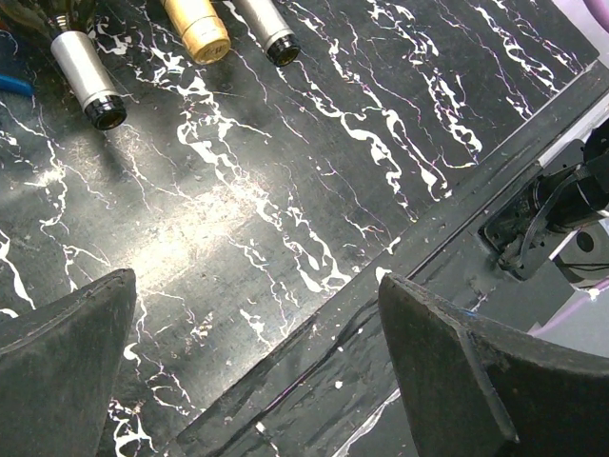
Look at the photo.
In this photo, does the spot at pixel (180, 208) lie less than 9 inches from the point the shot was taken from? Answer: nope
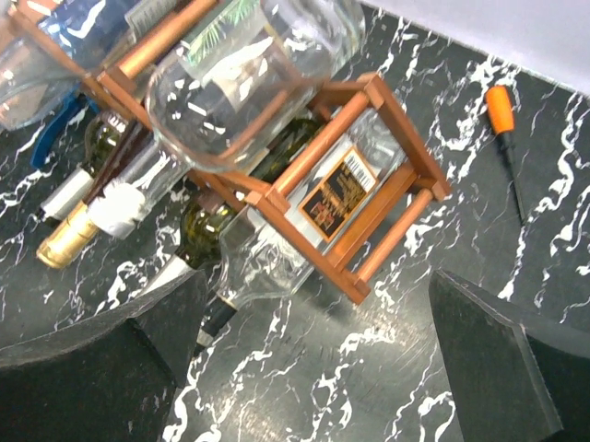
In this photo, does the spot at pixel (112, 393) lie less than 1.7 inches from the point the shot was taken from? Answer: nope
